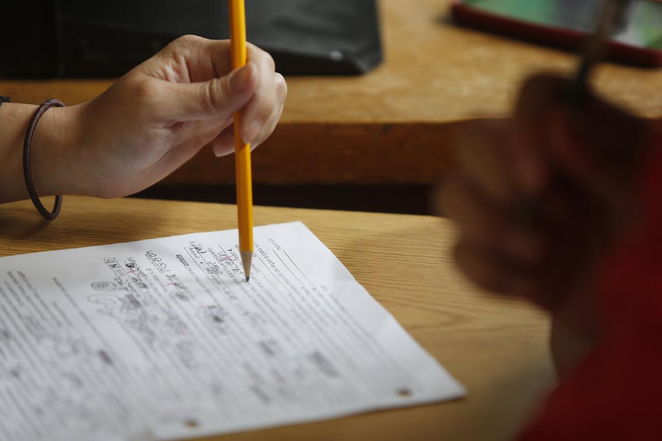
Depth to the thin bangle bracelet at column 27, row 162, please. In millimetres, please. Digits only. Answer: 533
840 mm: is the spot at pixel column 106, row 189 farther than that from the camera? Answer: No.
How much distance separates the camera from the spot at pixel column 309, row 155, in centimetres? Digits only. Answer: 65.5
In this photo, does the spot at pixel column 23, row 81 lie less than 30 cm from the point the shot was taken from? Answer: No.
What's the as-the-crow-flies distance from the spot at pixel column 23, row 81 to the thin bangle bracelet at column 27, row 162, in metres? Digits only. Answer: 0.218
